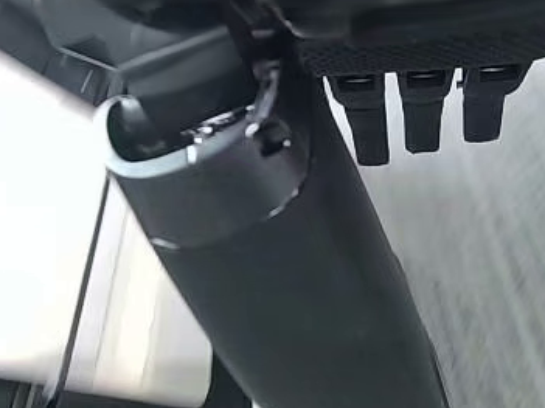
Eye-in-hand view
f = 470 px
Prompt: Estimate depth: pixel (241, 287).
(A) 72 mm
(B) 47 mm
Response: A

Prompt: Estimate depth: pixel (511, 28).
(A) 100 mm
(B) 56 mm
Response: B

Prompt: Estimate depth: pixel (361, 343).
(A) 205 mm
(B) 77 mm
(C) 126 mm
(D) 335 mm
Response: B

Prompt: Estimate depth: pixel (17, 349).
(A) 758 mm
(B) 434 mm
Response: B

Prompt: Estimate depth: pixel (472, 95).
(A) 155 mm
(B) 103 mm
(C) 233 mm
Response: B

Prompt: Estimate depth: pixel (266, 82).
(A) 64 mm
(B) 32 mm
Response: A

